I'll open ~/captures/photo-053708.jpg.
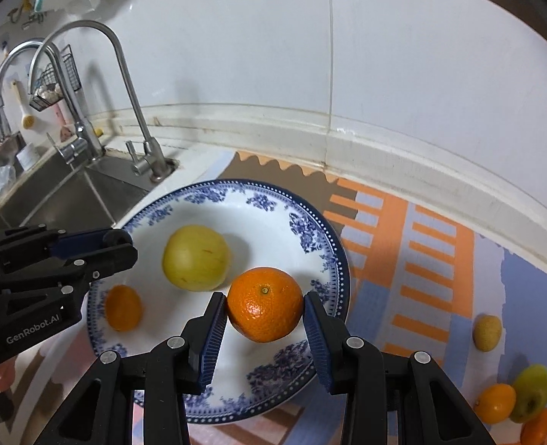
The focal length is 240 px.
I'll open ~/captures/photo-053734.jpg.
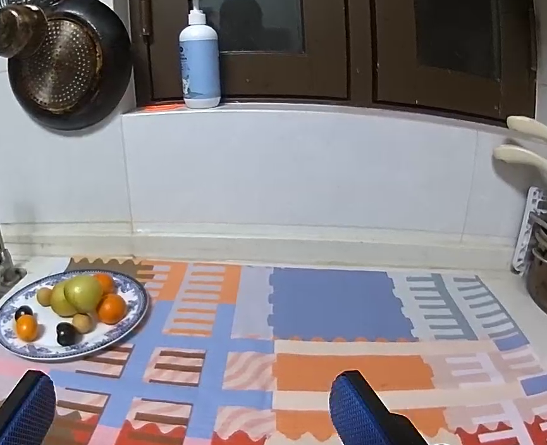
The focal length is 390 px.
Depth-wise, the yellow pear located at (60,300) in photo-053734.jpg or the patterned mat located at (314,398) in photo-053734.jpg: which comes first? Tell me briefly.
The patterned mat, it seems.
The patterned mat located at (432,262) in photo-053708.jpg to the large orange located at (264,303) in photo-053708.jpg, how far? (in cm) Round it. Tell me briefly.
~16 cm
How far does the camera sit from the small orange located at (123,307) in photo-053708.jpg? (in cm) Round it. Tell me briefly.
Somewhere near 13 cm.
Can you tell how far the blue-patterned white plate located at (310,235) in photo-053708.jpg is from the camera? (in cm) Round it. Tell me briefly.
19 cm or so.
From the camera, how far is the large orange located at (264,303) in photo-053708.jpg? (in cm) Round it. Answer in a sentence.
I'd estimate 10 cm.
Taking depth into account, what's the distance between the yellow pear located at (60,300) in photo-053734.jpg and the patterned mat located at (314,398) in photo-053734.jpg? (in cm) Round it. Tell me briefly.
approx 33 cm
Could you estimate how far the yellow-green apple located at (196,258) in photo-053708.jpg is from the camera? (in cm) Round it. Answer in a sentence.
It's about 14 cm away.
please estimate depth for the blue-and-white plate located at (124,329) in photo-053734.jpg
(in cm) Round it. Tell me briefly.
Around 43 cm.
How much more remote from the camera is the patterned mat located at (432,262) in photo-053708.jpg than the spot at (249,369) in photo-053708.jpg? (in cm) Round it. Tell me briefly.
By about 5 cm.
